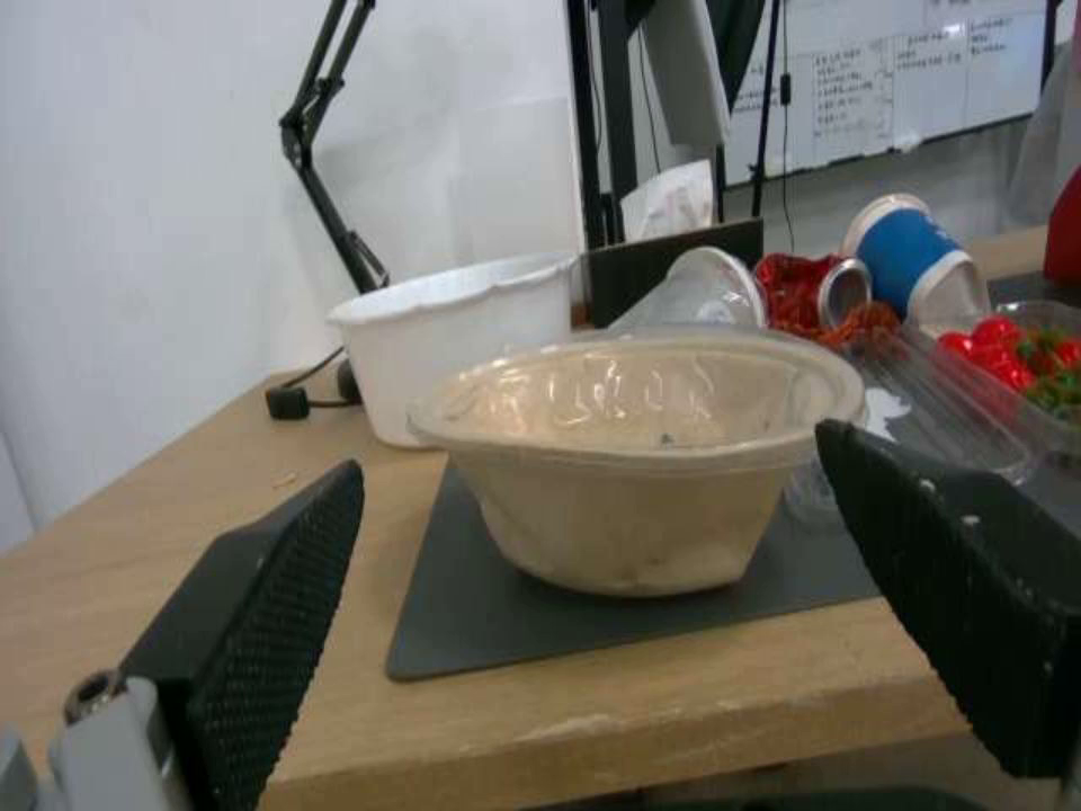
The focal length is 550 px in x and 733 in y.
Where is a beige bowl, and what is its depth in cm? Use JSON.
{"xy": [631, 449], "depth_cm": 18.4}
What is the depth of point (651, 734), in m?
0.183
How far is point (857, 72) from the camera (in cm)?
236.0
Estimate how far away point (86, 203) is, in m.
0.754
